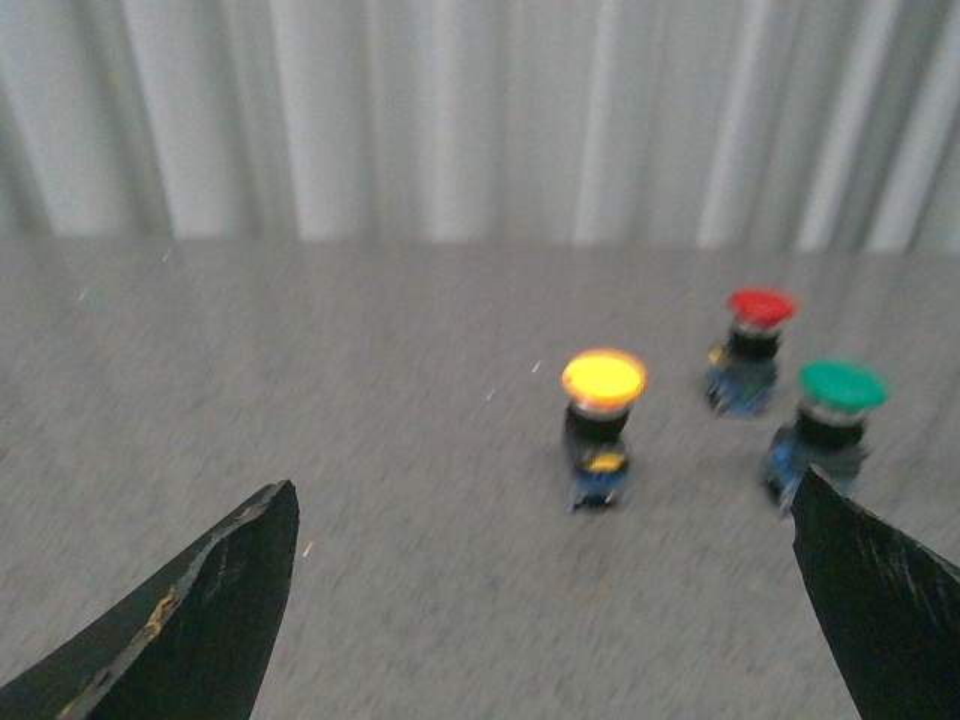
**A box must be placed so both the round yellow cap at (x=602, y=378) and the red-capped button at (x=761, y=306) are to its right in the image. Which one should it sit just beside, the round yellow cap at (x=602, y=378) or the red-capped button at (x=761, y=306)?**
the round yellow cap

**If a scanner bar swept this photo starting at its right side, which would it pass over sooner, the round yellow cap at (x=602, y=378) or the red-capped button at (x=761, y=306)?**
the red-capped button

